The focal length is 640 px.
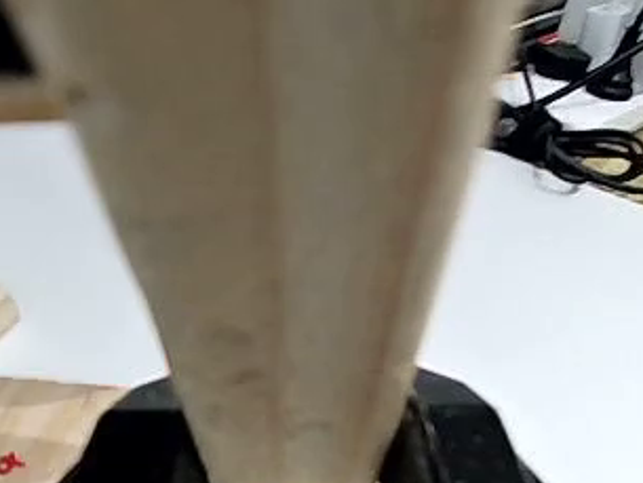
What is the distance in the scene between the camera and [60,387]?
234mm

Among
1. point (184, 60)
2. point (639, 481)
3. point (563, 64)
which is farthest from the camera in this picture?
point (563, 64)

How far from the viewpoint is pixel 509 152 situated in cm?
46.5

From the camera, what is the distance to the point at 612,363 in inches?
11.74

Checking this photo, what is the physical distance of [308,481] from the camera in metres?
0.074

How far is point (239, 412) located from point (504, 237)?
1.111 feet

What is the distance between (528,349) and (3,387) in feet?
0.752

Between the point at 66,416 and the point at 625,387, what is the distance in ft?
0.780

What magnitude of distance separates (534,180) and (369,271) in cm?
41.2

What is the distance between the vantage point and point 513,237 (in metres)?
0.381

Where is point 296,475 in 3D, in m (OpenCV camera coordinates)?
(-0.003, 0.028, 0.072)

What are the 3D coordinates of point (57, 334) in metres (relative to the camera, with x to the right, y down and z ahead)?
(-0.124, 0.043, 0.294)

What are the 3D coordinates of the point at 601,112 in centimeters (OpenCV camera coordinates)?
(20.0, -8.9, 48.6)

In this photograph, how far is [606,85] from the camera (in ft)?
1.661

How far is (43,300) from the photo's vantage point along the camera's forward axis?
0.313m

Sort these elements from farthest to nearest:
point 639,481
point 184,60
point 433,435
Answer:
1. point 639,481
2. point 433,435
3. point 184,60

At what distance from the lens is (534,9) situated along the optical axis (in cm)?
61.2

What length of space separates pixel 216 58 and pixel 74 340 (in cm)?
28.4

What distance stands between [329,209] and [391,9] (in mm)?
14

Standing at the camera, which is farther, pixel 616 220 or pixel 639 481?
pixel 616 220

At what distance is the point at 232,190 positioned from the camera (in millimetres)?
42

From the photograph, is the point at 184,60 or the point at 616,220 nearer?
the point at 184,60

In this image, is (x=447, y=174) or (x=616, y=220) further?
(x=616, y=220)
